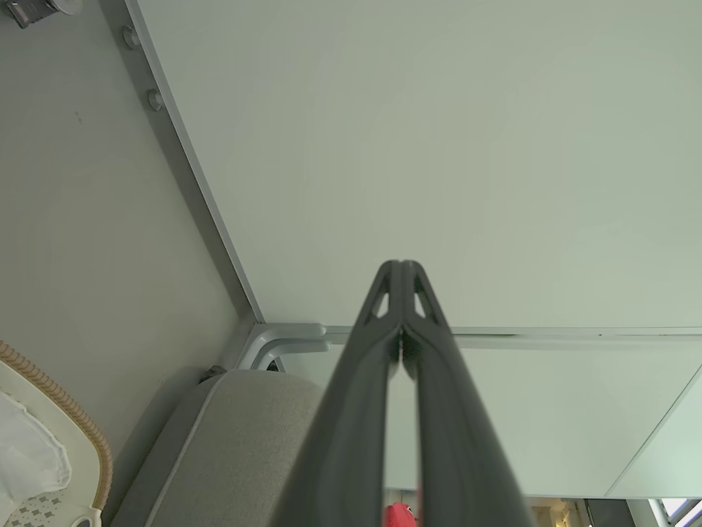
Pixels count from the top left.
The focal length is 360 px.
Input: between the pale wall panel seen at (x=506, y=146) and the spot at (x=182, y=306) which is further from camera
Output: the spot at (x=182, y=306)
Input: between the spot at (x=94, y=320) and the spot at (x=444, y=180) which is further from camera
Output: the spot at (x=444, y=180)
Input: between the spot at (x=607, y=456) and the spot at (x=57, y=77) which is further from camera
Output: the spot at (x=607, y=456)
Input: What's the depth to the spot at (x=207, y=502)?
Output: 54.8 centimetres
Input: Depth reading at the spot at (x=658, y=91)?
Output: 48.4 centimetres
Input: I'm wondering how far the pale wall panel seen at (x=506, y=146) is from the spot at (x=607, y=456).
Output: 111.5 centimetres
